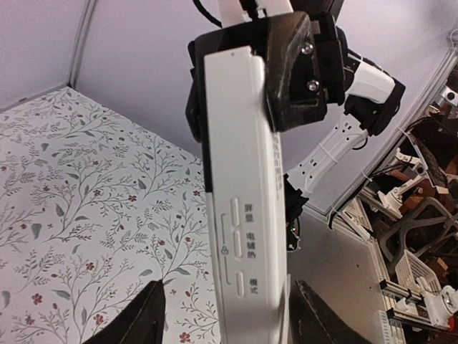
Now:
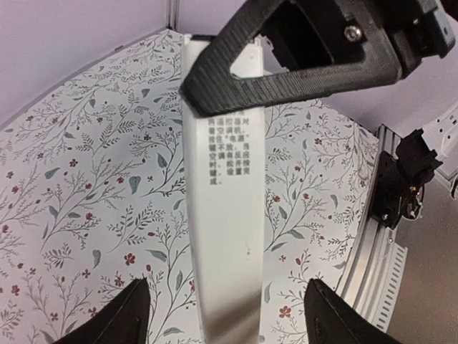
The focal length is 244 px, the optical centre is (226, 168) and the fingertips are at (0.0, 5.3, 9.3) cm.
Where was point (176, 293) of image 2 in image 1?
[83, 328]
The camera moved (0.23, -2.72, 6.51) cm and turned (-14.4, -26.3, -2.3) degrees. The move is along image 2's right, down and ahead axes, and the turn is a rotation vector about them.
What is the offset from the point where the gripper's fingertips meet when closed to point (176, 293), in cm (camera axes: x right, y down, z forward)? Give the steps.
In image 1: (83, 328)
Lens distortion: too large to triangulate
Depth ≈ 28.9 cm
Right of the camera ≈ -6.7 cm
Down from the camera ≈ 16.5 cm
From the fingertips = (right, down, depth) - fingertips = (-6.7, 16.5, 28.9) - (0.0, 5.3, 9.3) = (-6.7, 11.2, 19.6) cm
Is that point where the fingertips would close? no
